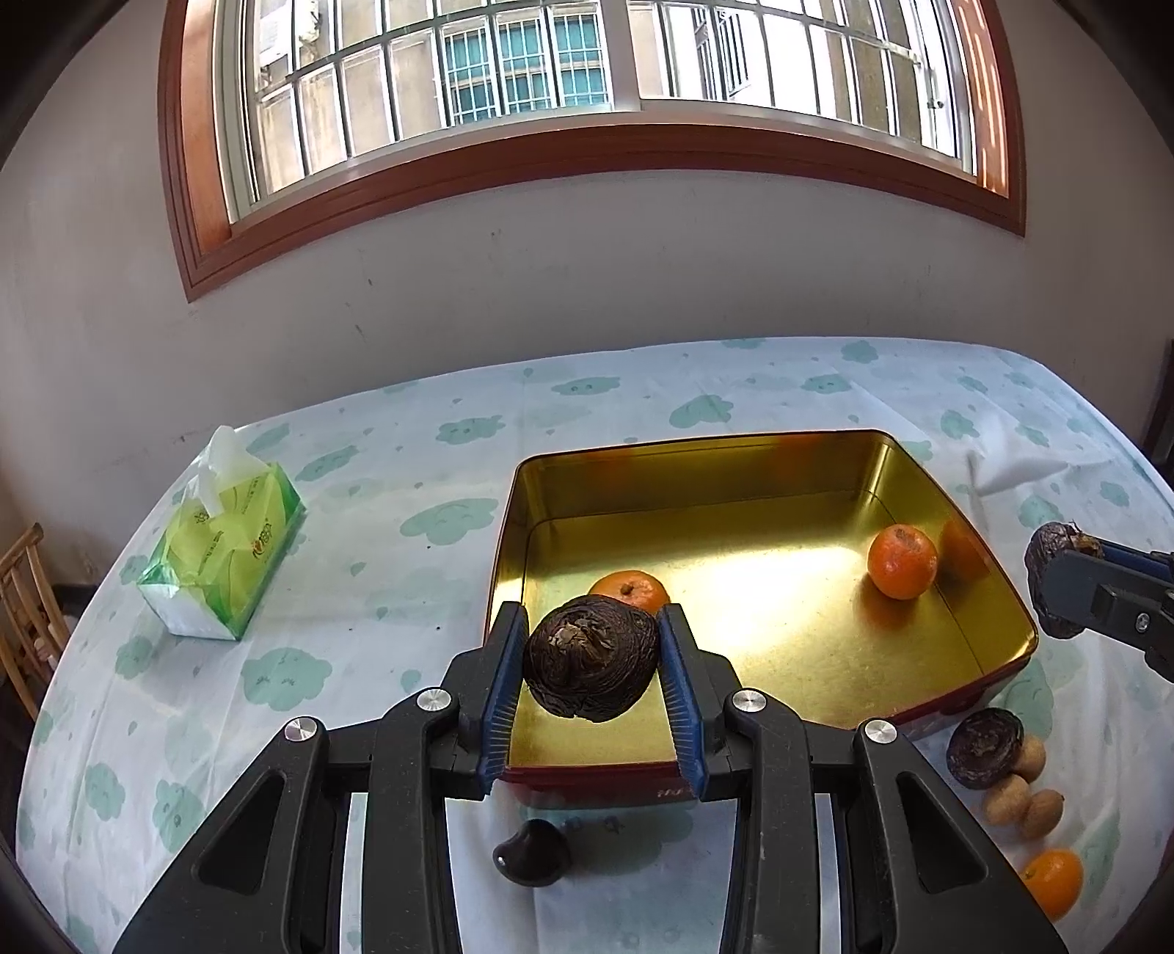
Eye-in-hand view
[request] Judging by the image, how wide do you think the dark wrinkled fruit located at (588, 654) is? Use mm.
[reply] 33 mm
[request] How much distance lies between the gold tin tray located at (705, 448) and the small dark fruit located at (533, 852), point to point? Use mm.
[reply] 220 mm
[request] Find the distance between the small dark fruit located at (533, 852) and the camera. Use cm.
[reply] 11.8 cm
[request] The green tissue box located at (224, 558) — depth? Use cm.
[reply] 21.8 cm
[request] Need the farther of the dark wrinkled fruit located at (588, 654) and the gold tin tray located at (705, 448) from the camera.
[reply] The gold tin tray
